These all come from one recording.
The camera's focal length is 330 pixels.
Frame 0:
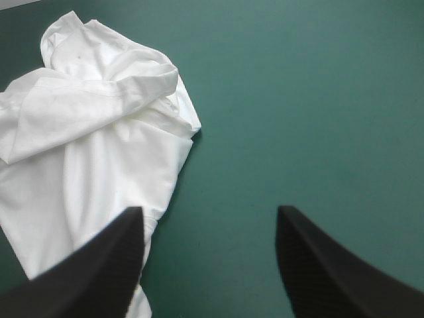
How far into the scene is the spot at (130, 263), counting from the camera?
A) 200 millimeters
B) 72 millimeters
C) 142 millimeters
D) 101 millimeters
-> D
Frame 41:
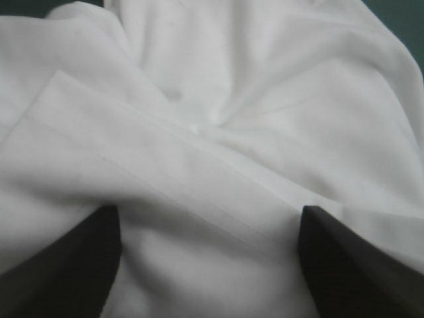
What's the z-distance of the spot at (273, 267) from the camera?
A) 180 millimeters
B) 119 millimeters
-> B
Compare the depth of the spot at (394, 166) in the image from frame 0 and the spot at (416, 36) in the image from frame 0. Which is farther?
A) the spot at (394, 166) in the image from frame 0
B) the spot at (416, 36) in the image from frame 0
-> B
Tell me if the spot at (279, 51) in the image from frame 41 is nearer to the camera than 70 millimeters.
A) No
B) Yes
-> A
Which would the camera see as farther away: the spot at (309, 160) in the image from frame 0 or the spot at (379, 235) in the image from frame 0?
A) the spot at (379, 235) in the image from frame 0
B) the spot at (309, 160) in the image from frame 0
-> B
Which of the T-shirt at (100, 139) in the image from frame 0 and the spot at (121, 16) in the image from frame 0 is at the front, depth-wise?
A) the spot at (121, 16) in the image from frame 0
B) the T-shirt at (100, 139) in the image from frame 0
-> B
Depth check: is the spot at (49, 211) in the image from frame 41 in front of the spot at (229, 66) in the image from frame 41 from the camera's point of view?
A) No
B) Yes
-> B
